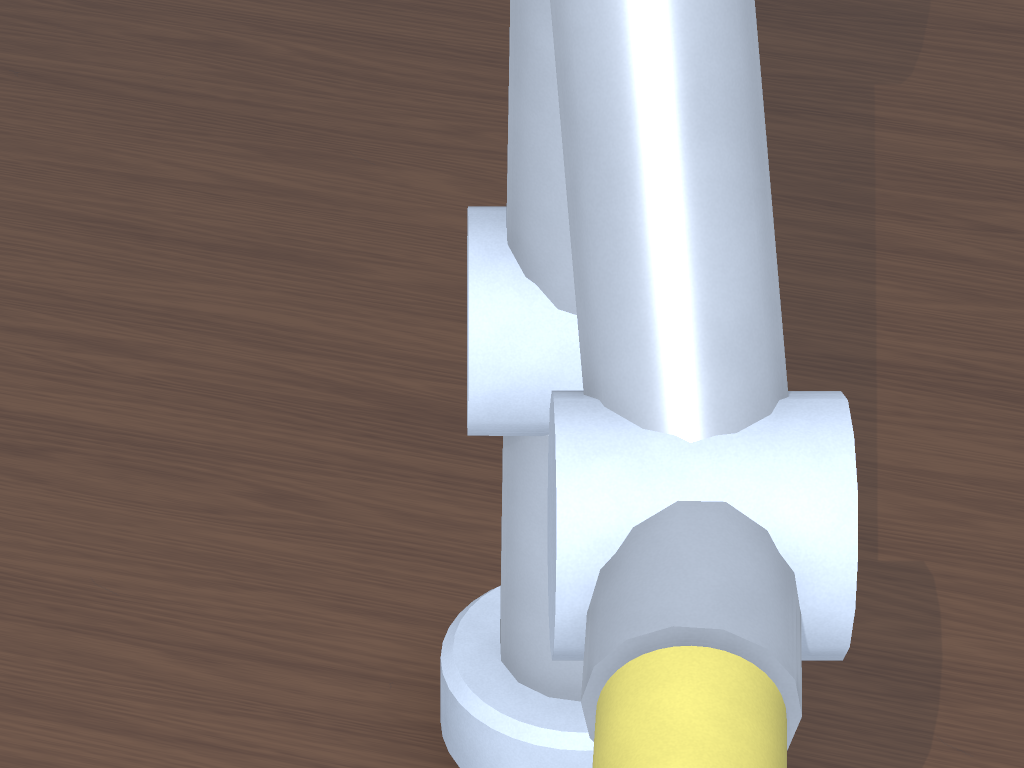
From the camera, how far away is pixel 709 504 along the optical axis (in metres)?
0.839

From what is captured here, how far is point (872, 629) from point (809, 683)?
0.038 m

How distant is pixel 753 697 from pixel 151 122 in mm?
699

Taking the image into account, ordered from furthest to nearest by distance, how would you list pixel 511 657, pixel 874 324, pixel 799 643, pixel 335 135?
1. pixel 335 135
2. pixel 874 324
3. pixel 511 657
4. pixel 799 643

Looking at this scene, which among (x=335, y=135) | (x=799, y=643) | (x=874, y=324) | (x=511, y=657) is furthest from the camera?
(x=335, y=135)

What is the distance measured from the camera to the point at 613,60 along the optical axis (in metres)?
0.849

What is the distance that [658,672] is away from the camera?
79.6 centimetres

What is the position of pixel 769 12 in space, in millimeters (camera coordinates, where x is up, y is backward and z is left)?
(167, -1520, -116)

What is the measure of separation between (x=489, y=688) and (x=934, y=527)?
0.690ft

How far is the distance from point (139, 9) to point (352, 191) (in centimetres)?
18.3

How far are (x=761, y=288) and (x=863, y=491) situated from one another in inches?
15.04

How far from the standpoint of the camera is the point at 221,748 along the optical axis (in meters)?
1.107

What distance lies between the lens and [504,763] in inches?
42.32

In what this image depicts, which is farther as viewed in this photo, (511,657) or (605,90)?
(511,657)

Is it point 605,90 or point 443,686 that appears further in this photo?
point 443,686

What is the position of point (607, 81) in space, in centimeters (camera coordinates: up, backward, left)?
(7.6, -85.0, -2.4)

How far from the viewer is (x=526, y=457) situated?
1.030 m

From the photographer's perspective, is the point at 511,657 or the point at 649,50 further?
the point at 511,657

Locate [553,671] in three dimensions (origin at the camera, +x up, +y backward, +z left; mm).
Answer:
(-91, -1071, -13)

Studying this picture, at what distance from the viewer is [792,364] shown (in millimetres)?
1293

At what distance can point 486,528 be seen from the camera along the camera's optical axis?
1206 mm

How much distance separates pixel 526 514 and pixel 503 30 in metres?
0.502

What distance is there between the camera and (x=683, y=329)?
2.777ft
